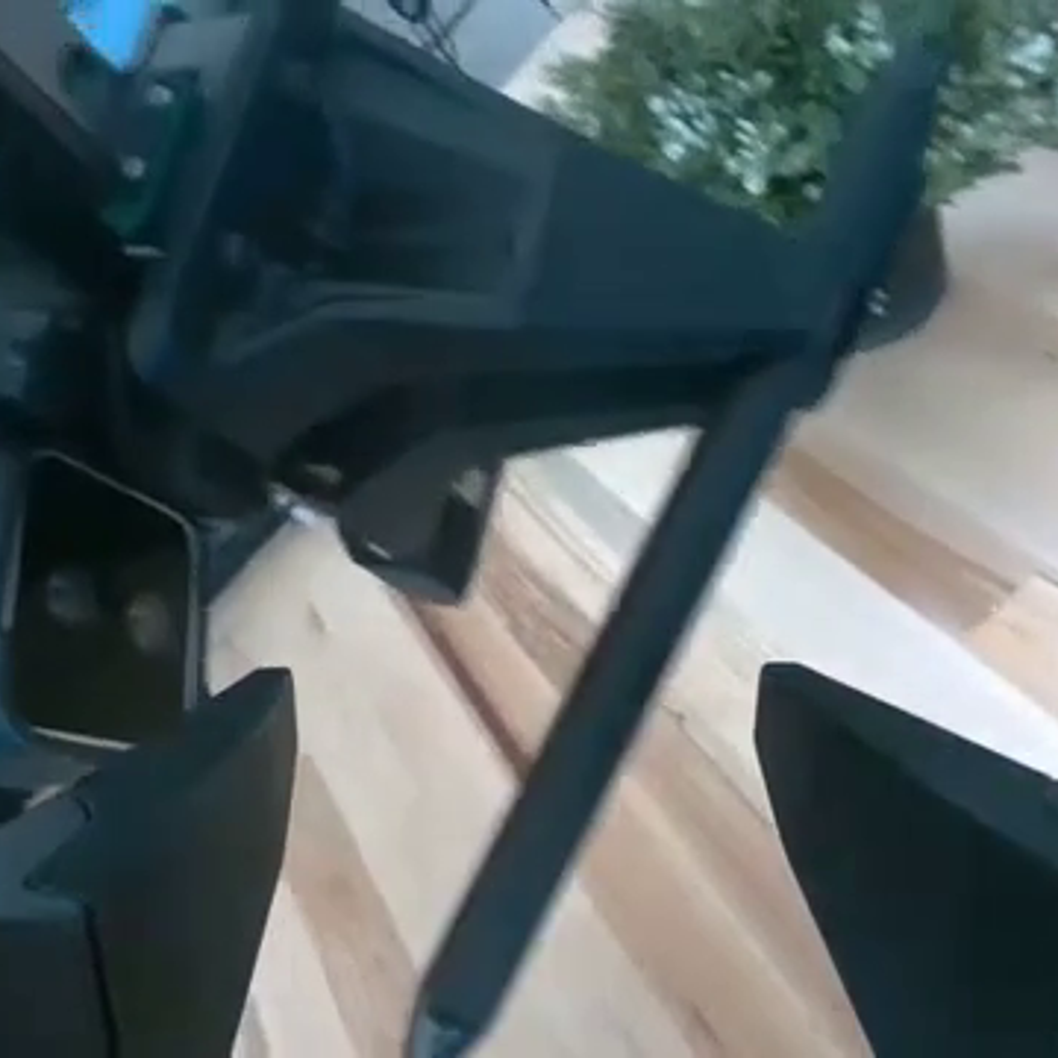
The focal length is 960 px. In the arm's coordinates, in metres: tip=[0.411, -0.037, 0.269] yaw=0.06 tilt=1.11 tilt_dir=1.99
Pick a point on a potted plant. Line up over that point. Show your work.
Potted plant: at (715, 86)
Spot straight below the gripper: (568, 723)
Gap right in the image ≈ 0.030 m
Gap up in the image ≈ 0.244 m
Image right, in the arm's axes = (cos(yaw), sin(yaw)) = (cos(0.06), sin(0.06)) = (0.998, 0.060)
Image up, in the arm's axes = (-sin(yaw), cos(yaw)) = (-0.060, 0.998)
Move = gap right * image right + gap up * image up = 0.030 * (0.998, 0.060) + 0.244 * (-0.060, 0.998) = (0.015, 0.245) m
Goal = tip + move = (0.411, -0.037) + (0.015, 0.245) = (0.426, 0.208) m
Length of the move = sqrt(0.015^2 + 0.245^2) = 0.245 m
Lined up already (within 0.02 m)? 0.245 >= 0.02, so no
